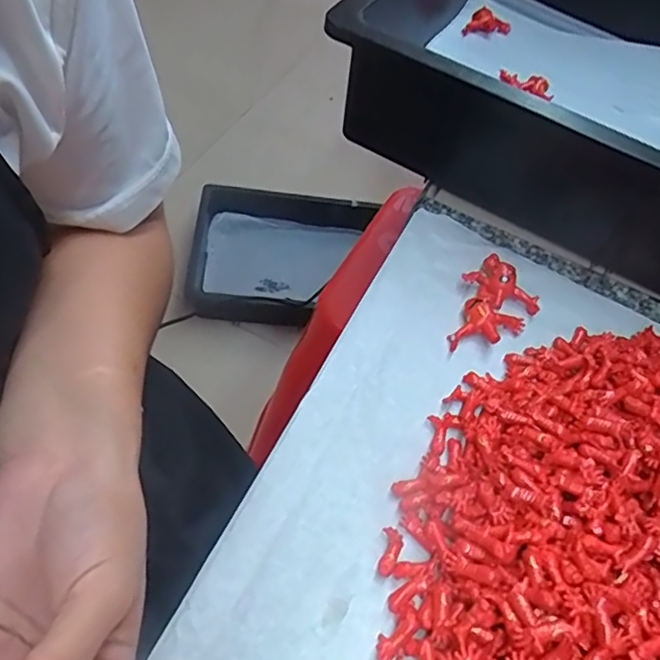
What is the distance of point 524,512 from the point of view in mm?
277

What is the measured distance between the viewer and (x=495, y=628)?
9.82 inches

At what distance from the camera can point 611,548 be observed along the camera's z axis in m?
0.265

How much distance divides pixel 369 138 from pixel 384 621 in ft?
1.012

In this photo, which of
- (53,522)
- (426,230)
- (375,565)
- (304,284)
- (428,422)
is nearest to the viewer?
(53,522)

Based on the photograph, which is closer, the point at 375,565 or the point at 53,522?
the point at 53,522

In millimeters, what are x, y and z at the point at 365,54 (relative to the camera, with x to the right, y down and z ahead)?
(22, -170, 368)

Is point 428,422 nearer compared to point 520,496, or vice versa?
point 520,496

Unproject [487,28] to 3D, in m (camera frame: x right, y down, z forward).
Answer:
(0.148, -0.284, 0.560)

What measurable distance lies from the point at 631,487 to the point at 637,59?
0.414 metres

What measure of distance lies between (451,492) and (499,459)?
0.105 feet

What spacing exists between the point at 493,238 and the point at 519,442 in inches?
6.30

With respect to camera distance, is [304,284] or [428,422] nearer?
[428,422]

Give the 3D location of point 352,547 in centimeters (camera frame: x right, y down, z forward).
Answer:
(1.0, 10.1, 27.9)

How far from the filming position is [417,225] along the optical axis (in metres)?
0.406

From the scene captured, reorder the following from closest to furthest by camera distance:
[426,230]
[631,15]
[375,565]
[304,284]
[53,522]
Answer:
[53,522] < [375,565] < [426,230] < [631,15] < [304,284]

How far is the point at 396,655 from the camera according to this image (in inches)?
9.88

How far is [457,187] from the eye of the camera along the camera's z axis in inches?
16.49

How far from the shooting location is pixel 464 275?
377mm

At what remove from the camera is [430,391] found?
336 millimetres

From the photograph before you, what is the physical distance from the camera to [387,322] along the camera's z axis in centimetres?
36.3

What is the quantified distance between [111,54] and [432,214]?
0.225 m

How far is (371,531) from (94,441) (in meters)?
0.132
